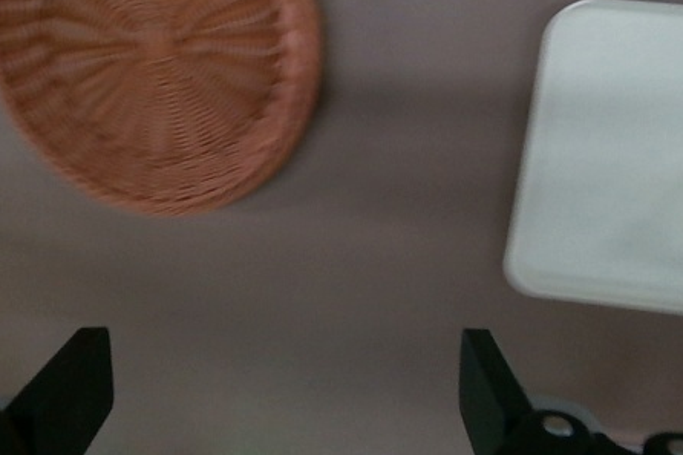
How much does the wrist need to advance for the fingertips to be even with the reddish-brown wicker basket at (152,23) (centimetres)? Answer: 38.3 cm
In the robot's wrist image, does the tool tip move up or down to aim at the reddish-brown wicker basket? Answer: up
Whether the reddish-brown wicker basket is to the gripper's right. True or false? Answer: false
